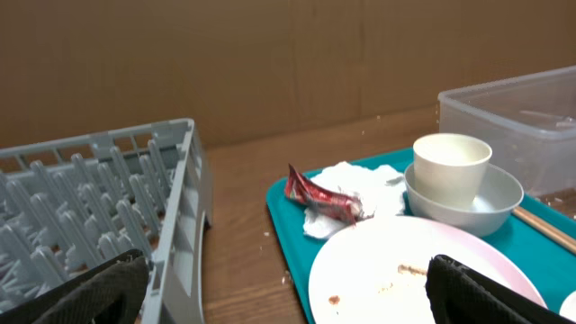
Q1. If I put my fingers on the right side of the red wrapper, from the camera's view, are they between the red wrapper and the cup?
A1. Yes

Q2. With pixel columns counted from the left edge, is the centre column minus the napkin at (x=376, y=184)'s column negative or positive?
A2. Negative

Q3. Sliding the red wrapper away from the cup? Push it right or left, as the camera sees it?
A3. Left

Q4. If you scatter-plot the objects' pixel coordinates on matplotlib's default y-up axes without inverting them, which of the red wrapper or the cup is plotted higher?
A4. The red wrapper

